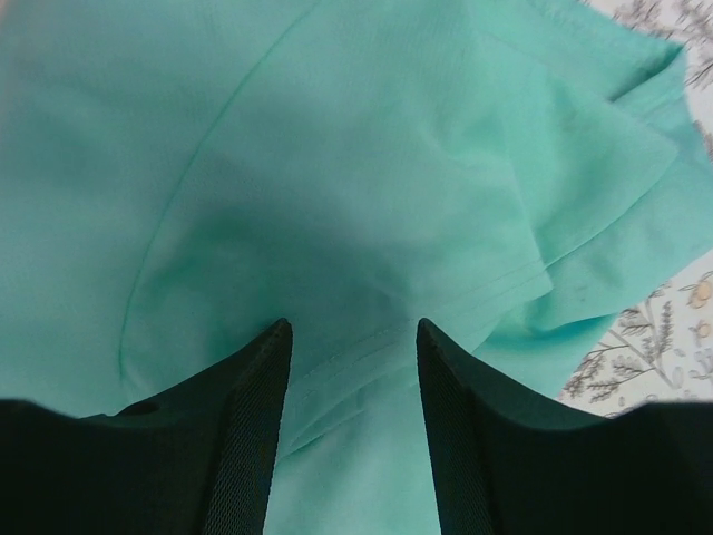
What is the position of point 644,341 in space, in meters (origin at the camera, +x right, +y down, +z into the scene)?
(0.136, 0.033, 0.205)

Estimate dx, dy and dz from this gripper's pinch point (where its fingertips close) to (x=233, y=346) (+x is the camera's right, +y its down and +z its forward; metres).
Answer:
(-0.040, 0.006, -0.002)

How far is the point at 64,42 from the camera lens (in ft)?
0.407

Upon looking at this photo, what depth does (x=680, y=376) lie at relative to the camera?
8.38 inches

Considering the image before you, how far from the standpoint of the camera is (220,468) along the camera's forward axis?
0.073 m

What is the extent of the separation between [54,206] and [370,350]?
0.112 metres

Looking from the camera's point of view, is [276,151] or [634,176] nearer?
[276,151]

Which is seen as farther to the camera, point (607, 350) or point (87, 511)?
point (607, 350)

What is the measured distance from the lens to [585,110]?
161 mm

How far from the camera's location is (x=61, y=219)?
0.427 feet

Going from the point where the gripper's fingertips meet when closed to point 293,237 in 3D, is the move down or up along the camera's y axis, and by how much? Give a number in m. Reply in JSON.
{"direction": "up", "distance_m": 0.030}

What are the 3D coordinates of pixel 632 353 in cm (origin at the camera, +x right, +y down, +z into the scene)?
(13.0, 3.9, 20.5)

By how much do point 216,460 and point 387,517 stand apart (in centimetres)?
14.1

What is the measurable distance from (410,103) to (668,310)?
162 mm

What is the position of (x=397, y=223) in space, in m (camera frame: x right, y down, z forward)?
(0.013, -0.016, 0.147)

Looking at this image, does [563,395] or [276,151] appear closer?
[276,151]

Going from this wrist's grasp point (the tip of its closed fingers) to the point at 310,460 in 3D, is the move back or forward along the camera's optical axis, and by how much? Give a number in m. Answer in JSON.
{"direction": "forward", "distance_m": 0.026}

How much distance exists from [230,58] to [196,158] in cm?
3.2

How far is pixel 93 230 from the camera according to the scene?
5.21 inches

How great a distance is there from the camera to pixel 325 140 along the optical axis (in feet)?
0.455

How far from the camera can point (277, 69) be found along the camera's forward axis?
136 millimetres

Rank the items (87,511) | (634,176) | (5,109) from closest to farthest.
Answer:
(87,511), (5,109), (634,176)

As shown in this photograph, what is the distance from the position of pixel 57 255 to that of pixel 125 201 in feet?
0.086

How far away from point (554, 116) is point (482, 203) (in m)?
0.047

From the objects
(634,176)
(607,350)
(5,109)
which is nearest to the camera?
(5,109)

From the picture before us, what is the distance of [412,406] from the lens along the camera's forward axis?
6.92 inches

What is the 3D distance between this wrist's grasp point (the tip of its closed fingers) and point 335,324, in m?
0.009
